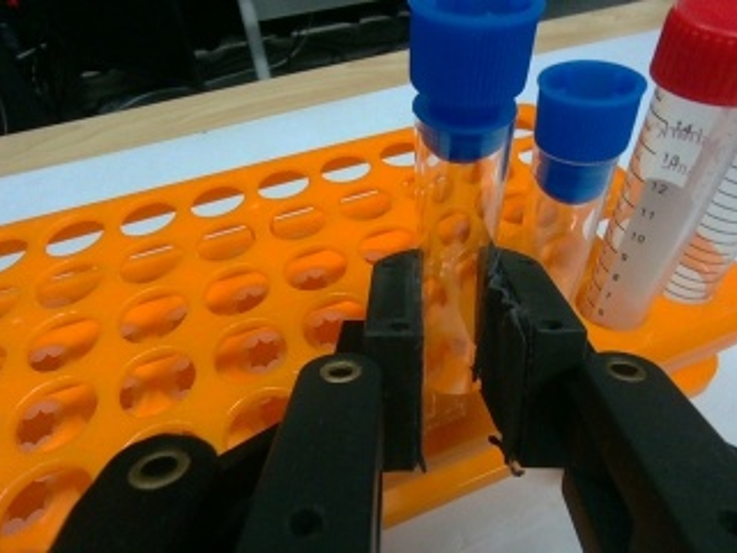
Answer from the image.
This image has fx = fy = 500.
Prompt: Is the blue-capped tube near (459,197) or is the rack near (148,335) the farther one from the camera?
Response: The rack.

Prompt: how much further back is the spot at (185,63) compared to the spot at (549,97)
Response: Around 54.2 inches.

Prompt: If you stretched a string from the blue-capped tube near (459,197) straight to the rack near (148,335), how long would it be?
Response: Around 4.2 inches.

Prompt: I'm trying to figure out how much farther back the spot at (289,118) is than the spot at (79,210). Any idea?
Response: Around 5.1 inches.

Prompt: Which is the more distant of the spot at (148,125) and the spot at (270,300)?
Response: The spot at (148,125).

